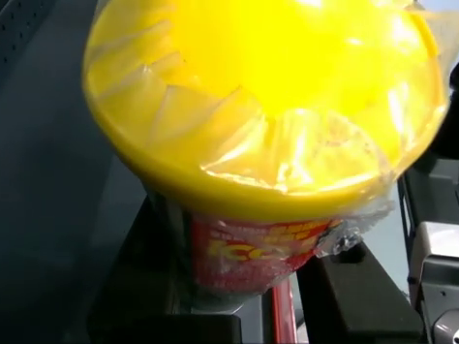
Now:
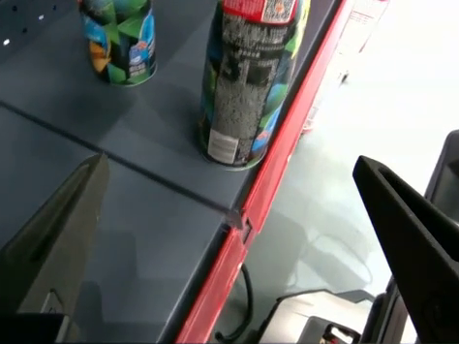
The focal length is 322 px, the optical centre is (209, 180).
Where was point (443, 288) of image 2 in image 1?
on the gripper
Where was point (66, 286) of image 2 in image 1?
on the gripper
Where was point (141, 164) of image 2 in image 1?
out of view
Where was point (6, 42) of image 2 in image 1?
out of view
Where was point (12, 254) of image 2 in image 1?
on the gripper
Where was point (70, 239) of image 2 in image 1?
on the gripper
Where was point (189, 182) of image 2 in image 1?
out of view
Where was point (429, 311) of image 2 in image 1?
on the gripper
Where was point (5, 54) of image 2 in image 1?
out of view
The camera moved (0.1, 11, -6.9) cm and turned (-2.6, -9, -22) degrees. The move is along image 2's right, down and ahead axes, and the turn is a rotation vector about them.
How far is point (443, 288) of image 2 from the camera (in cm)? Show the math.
Match in image 1: it moves with the camera, so can't triangulate
Depth by eye ≈ 8.1 cm
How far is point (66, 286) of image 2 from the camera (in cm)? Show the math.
Match in image 1: it moves with the camera, so can't triangulate
Depth by eye ≈ 8.7 cm
